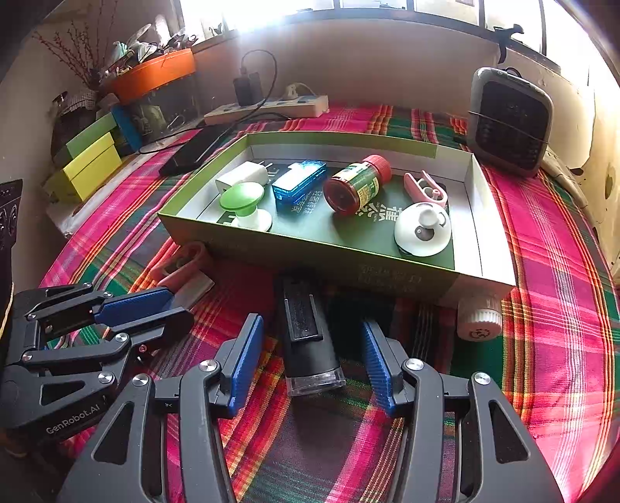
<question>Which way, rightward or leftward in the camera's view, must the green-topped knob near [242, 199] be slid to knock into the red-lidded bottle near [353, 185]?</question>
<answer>rightward</answer>
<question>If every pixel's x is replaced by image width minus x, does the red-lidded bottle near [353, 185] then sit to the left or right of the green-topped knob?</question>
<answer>left</answer>
